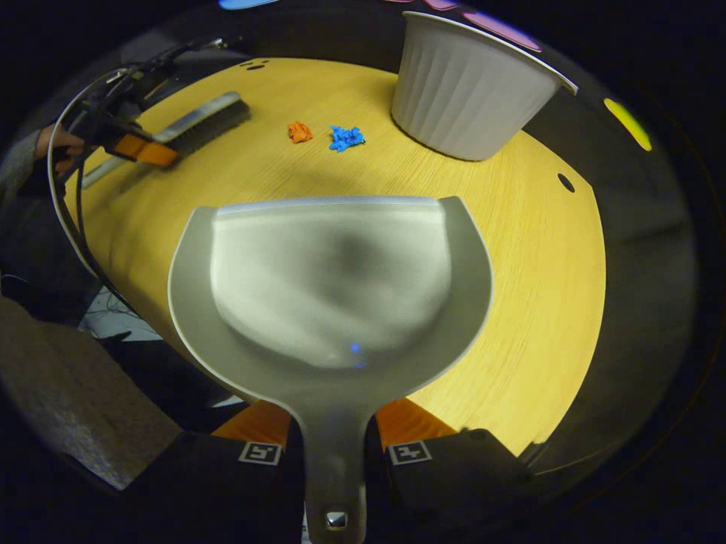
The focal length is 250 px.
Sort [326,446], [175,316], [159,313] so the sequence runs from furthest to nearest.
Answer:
[159,313] → [175,316] → [326,446]

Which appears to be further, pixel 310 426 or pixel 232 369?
pixel 232 369

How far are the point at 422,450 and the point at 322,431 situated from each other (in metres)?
0.047

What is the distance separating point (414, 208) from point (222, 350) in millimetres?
177

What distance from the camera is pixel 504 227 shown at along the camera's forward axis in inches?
10.93

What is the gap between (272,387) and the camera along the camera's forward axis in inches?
4.51

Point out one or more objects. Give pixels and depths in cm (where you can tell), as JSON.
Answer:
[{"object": "blue scrap", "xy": [345, 137], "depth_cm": 27.0}, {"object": "orange scrap", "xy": [299, 131], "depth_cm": 27.1}, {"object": "garbage bin", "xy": [463, 91]}, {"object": "broom", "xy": [203, 125], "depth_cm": 22.5}, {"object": "worktop", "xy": [528, 264], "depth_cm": 26.6}, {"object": "dustpan", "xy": [331, 279], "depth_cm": 17.1}]

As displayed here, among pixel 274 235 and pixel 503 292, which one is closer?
pixel 274 235

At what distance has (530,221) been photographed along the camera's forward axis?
0.948 feet

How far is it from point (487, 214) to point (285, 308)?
0.272 metres

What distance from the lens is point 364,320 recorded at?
0.165 meters

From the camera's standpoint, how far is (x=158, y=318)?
0.623ft

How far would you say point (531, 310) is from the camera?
0.813 ft

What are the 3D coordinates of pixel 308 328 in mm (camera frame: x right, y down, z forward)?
(-37, 44, 160)

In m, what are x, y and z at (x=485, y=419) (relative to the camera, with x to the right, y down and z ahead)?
(0.150, 0.189, 0.204)

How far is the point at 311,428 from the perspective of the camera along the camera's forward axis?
0.282 feet

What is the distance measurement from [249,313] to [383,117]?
37.6 cm

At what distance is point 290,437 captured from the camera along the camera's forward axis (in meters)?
0.076
